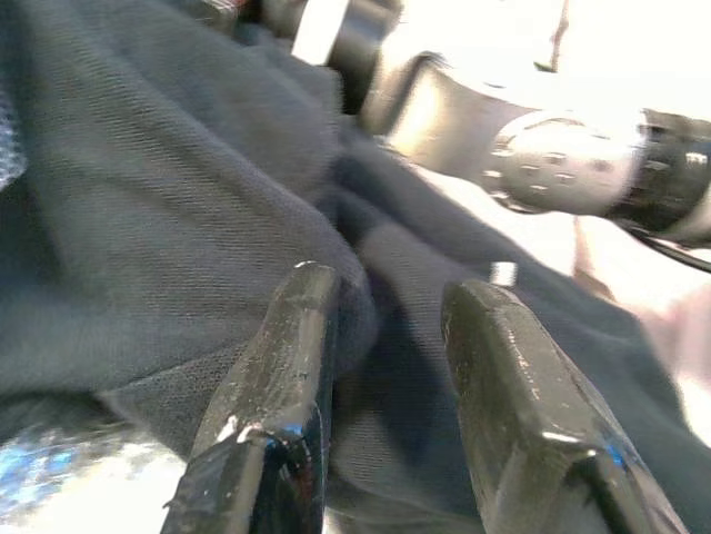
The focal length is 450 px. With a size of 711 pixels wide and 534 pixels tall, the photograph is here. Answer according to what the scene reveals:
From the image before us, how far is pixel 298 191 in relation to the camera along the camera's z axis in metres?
0.13

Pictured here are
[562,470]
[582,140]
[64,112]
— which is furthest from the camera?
[582,140]

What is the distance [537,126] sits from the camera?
0.600 feet

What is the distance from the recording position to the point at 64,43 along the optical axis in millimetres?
103

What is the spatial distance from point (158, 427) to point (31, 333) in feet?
0.15

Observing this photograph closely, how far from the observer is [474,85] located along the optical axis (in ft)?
0.58

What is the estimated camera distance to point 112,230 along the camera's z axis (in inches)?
4.34

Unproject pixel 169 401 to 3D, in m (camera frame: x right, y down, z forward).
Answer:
(-0.044, 0.032, 0.105)

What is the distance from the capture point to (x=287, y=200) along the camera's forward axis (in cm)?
11.0

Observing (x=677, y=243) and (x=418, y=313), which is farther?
(x=677, y=243)

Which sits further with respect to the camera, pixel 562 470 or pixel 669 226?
pixel 669 226

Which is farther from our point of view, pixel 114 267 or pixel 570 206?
pixel 570 206

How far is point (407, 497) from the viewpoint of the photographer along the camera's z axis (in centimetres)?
11.3

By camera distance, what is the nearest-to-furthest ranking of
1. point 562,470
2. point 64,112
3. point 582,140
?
point 562,470 → point 64,112 → point 582,140

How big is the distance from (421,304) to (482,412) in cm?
5.3

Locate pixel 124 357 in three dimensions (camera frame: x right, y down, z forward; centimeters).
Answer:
(-5.7, 2.2, 10.9)

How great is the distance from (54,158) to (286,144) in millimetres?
57

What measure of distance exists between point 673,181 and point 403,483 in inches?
6.93

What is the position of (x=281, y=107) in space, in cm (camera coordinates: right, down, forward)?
(-2.2, -4.5, 12.8)

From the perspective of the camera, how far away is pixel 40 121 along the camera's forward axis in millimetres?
108

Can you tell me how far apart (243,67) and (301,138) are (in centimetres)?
2.6

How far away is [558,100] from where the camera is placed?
0.18m
